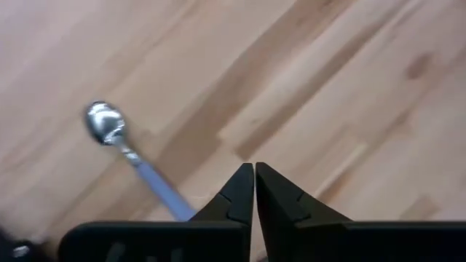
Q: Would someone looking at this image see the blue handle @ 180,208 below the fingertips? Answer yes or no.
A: Yes
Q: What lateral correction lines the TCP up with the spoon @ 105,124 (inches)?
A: 5.5 in to the left
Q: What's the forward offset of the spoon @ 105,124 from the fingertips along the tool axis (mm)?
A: ~126 mm
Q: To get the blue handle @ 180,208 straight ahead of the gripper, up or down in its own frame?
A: Down
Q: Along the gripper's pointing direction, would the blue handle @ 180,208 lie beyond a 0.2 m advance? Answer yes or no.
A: No
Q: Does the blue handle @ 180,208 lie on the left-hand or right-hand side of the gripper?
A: Left
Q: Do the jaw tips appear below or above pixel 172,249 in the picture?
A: Above
